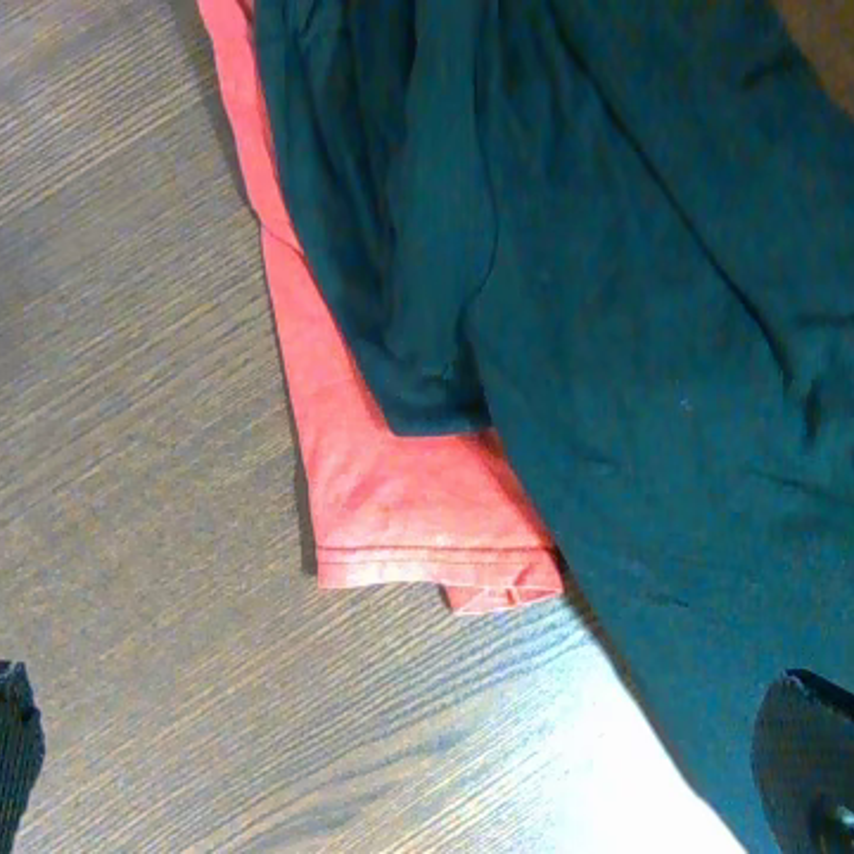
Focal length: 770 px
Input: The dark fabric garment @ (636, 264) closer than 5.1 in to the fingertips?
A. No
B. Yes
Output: A
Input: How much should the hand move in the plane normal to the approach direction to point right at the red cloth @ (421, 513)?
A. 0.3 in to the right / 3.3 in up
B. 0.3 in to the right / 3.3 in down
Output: B
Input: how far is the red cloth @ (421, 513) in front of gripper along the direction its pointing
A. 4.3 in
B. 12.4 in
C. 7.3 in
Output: C
